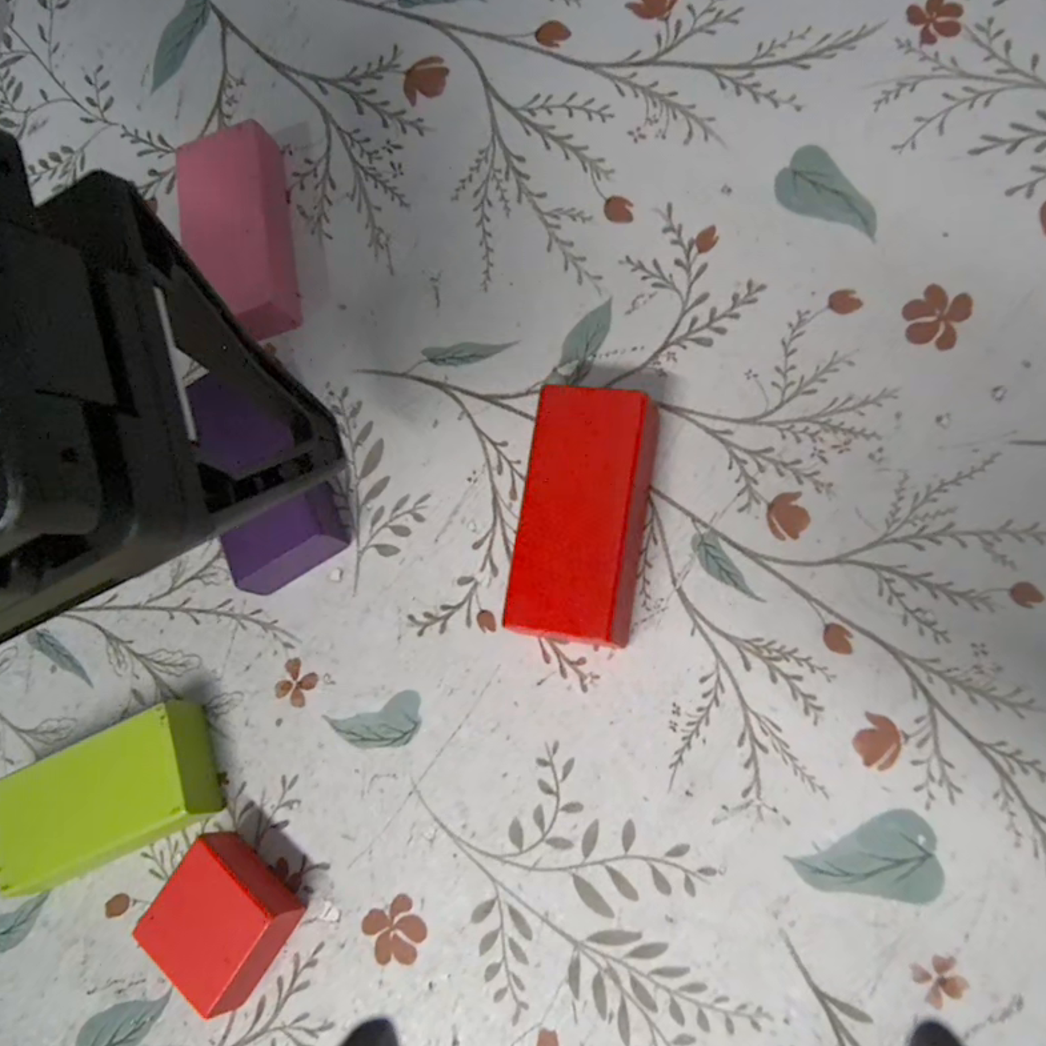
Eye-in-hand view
the red block @ x=577, y=552 physical width	0.031 m
longest extent of the red block @ x=577, y=552	0.060 m
